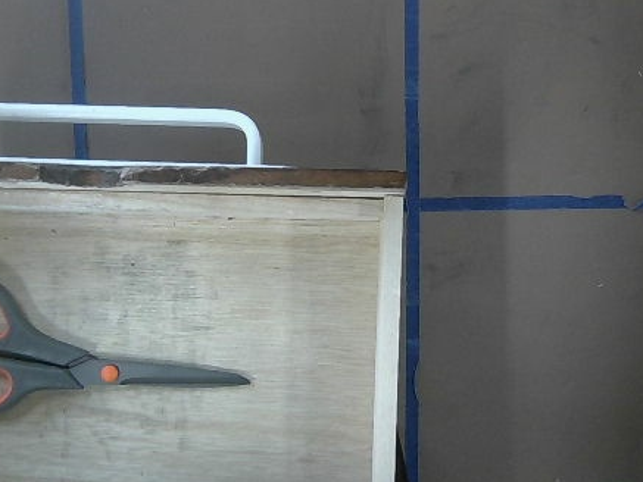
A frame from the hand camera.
<question>From this vantage point, how far off is the surface at (x=143, y=338), in meters? No need to be exact.</question>
<answer>0.40 meters</answer>
<question>What distance separates the surface at (x=143, y=338) from the surface at (x=225, y=59), in meters? No need to be exact.</question>
<answer>0.22 meters</answer>
<question>So how far away from us is the surface at (x=270, y=440) in this picture, in meters? No need to be exact.</question>
<answer>0.40 meters</answer>
<question>Does the surface at (x=324, y=263) lie farther from the camera than the surface at (x=542, y=366)? Write 1 for yes and 0 for no.</question>
<answer>0</answer>
<question>Give me the range from the camera to the surface at (x=474, y=434). In meters, please. No need to be exact.</question>
<answer>0.52 meters</answer>
<question>From the surface at (x=542, y=366), how far is the surface at (x=474, y=434), in meters? No need to be exact.</question>
<answer>0.07 meters</answer>
<question>Need depth of the surface at (x=405, y=375) from the camera. In meters, please. No need to be exact.</question>
<answer>0.52 meters</answer>
